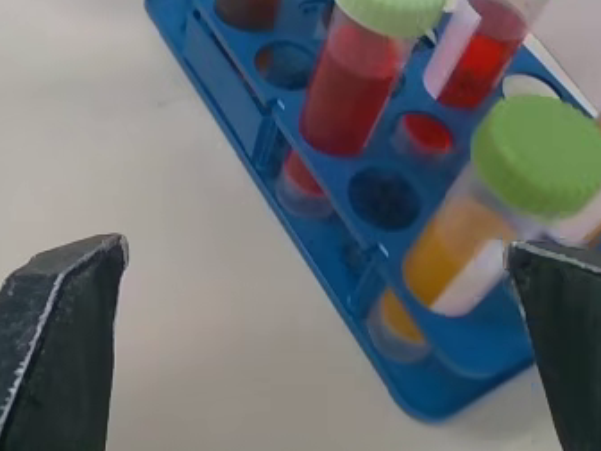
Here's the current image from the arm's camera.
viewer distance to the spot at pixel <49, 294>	3 inches.
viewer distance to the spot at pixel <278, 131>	11 inches.
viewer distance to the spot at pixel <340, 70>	9 inches.
